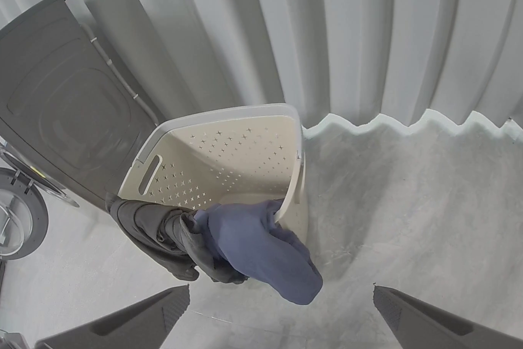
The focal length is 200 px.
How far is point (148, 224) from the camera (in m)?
0.31
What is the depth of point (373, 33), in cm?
44.6
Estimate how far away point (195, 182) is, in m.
0.59
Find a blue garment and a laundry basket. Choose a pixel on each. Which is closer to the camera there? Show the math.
Blue garment: at (242, 234), depth ≈ 24.1 cm
Laundry basket: at (237, 155), depth ≈ 53.0 cm
Compare the depths: 24.1 < 53.0
Closer to the camera: blue garment
